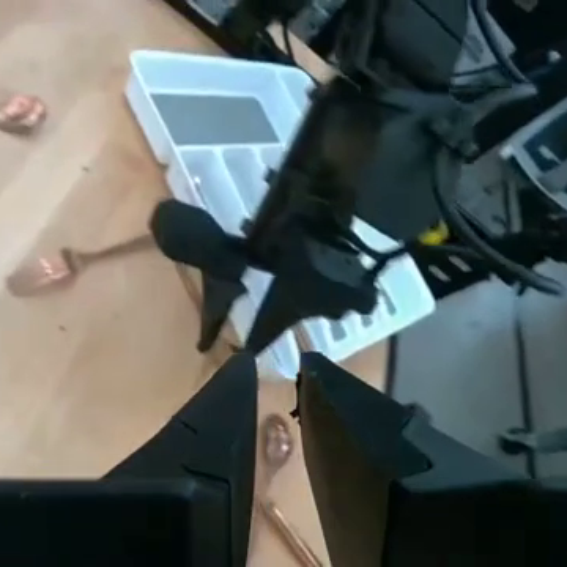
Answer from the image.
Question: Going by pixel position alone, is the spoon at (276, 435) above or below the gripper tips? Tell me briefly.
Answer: In the picture, the spoon at (276, 435) is below the gripper tips.

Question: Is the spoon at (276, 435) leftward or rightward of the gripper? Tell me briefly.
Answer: That's right.

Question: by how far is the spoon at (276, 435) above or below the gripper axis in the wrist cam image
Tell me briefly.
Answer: Shift 248 mm down to line up.

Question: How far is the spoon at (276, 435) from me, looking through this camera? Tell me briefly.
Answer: 495 mm.

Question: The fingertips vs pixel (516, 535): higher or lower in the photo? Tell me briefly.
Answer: In the photo, the fingertips appear higher than pixel (516, 535).

